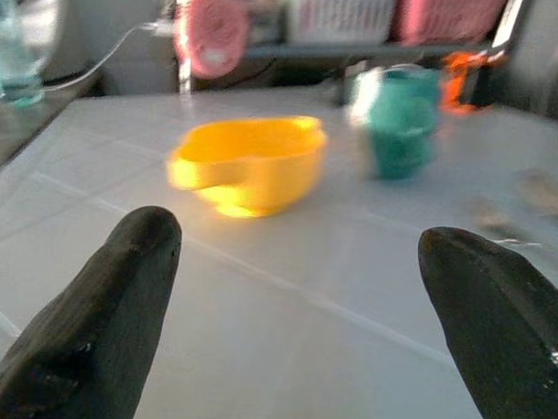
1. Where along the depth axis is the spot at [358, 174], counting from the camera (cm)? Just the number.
35.7
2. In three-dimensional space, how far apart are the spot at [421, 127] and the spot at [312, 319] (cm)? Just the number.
19.5
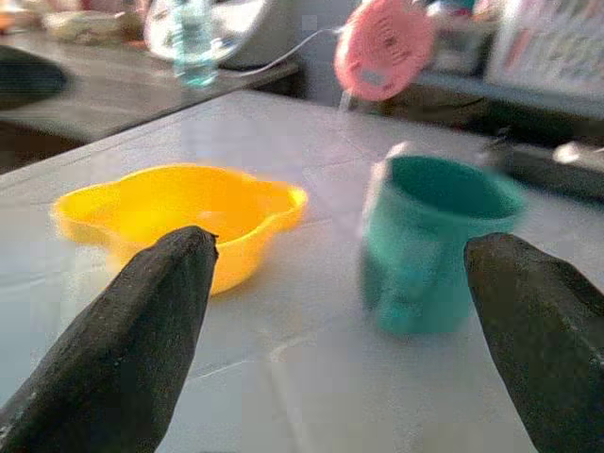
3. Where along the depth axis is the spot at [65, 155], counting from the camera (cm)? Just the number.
39.9
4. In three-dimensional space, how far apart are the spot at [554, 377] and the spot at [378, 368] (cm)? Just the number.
14.9
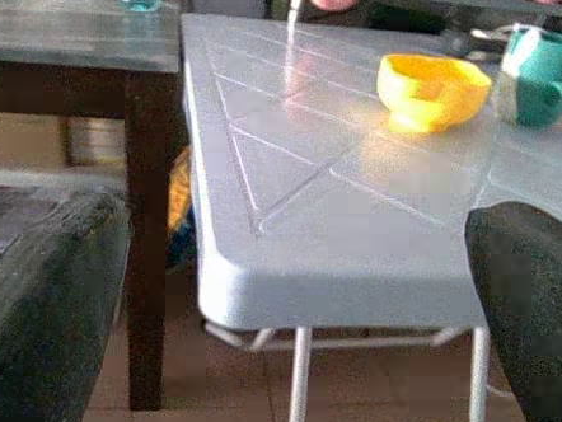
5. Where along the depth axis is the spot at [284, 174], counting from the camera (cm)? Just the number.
37.4
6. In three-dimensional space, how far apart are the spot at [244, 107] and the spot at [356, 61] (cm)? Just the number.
28.2
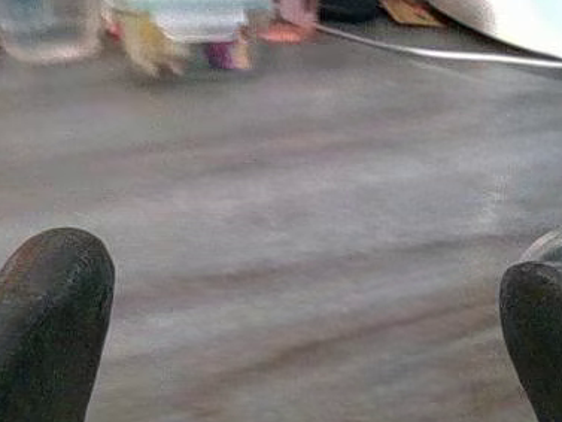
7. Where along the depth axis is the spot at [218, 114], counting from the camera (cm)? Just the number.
37.1
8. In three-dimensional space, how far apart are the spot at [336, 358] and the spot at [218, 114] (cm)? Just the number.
21.1
